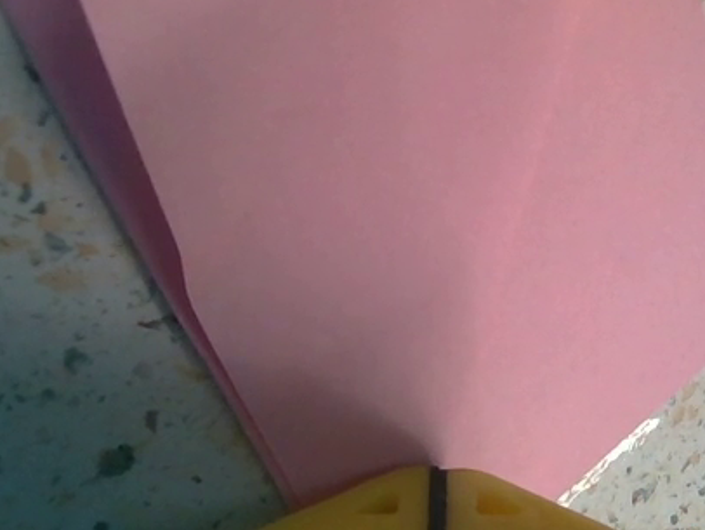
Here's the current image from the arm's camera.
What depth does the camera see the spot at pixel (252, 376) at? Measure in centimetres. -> roughly 8.0 cm
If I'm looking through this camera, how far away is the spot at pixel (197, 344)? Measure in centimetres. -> roughly 7.8 cm
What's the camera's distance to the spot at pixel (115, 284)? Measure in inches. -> roughly 2.9 in
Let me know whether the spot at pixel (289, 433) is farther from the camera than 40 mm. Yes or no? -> yes
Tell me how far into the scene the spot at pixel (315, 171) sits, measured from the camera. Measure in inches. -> roughly 3.1 in
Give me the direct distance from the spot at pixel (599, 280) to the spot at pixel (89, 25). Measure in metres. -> roughly 0.078 m
